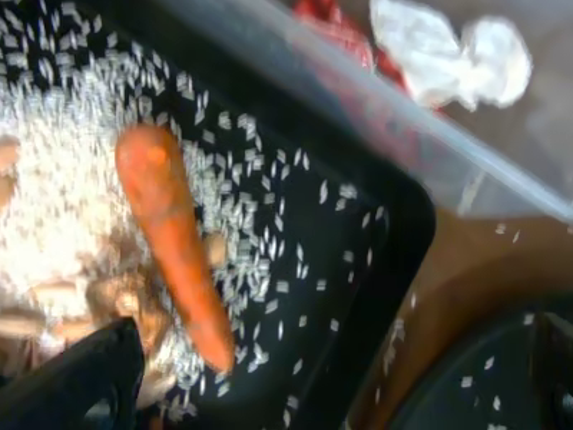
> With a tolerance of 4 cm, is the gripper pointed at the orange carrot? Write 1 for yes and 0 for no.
0
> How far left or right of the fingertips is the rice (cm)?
14.7 to the left
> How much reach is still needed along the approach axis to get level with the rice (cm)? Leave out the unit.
12.9
